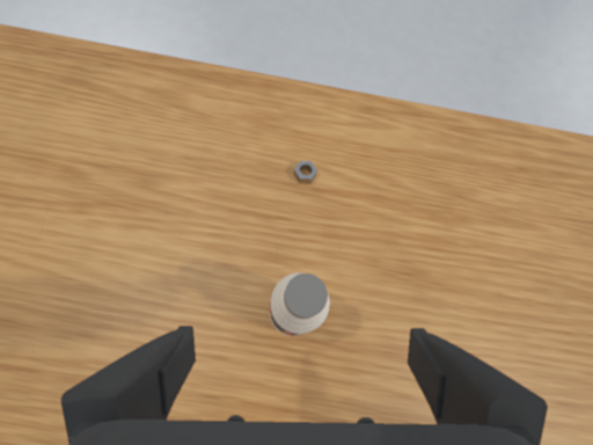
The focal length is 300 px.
1. How far back from the lens is the bottle at column 300, row 303, in centimeters? No need to be exact. Digits only.
20
2. How far back from the lens is pixel column 126, row 262, in centimeters? No need to be exact. Digits only.
32
3. How far back from the lens is the nut at column 305, row 167, in centimeters? No need to be exact. Digits only.
38
4. How far back from the lens is pixel column 419, row 411, in centimeters? No need to be exact. Digits only.
29
5. How far back from the lens is pixel column 529, row 88, in centimeters? No need to be exact. Digits only.
139
6. How far back from the lens is pixel column 81, row 348, in centimeters? No need to be exact. Digits only.
29
7. How far away does pixel column 392, row 141 sit from the point where this was shot, in centimeters? No need to be exact. Digits only.
42
8. Distance of pixel column 393, row 307 from the lens, in centimeters? No need to be exact. Digits only.
33
